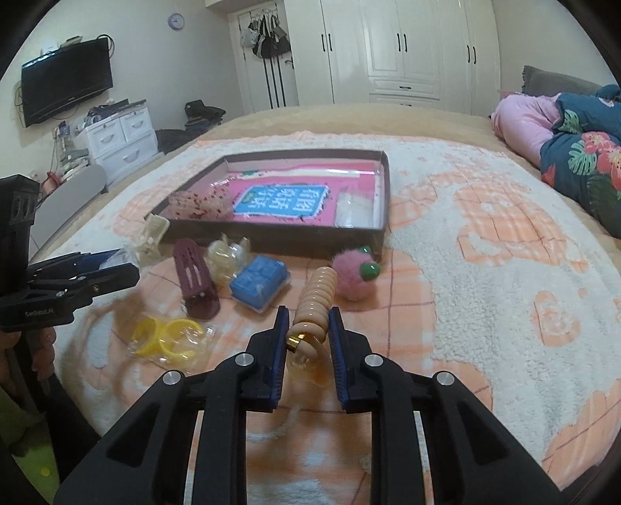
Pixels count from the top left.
<question>Looking at this photo, would you say pixel column 398, row 70 is nearer to the camera than pixel column 356, row 176?</question>
<answer>no</answer>
<question>how far away is pixel column 358, row 376 from pixel column 297, row 248
Use centimetres. A rough figure will do.</question>
<answer>16 centimeters</answer>
<question>Quick sanity check: pixel column 297, row 248 more than 33 centimeters out from the camera?</question>
<answer>no</answer>
